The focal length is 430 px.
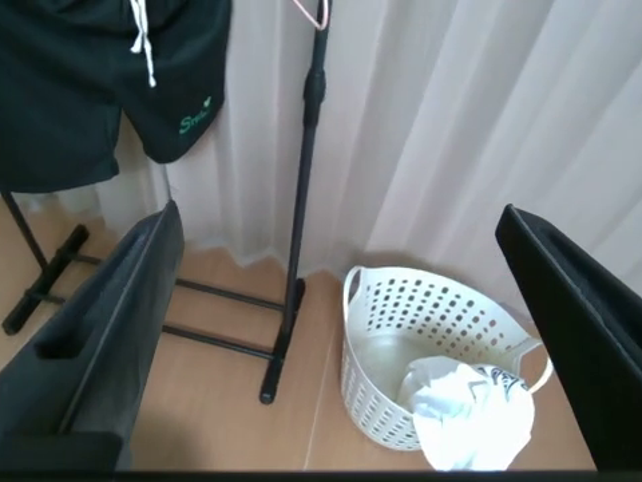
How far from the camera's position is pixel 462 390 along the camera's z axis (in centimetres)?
92.9

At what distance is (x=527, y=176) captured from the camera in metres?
1.090

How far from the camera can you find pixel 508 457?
899 millimetres

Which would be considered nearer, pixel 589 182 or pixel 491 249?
pixel 589 182

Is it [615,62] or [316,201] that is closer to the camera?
[615,62]

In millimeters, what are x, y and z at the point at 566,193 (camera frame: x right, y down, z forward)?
(624, -121, 1110)

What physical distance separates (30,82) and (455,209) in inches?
39.59

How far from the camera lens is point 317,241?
1443mm

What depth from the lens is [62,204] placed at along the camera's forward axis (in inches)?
57.81

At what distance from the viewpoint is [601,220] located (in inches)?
45.55

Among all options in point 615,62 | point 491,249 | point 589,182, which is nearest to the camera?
point 615,62

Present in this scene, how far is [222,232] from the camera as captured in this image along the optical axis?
150.2 cm

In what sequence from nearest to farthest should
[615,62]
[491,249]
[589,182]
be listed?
1. [615,62]
2. [589,182]
3. [491,249]

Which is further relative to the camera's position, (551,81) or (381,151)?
(381,151)

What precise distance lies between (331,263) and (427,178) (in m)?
0.516

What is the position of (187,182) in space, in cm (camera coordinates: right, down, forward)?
(-40.9, -17.7, 130.5)

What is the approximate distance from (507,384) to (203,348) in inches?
33.06

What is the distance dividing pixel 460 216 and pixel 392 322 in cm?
38.7

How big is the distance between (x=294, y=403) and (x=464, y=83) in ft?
3.092

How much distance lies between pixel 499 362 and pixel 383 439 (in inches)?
14.44

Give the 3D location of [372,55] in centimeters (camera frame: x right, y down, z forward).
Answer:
(11.4, -41.6, 97.0)

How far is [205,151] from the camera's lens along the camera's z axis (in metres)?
1.244

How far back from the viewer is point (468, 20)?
2.751 ft
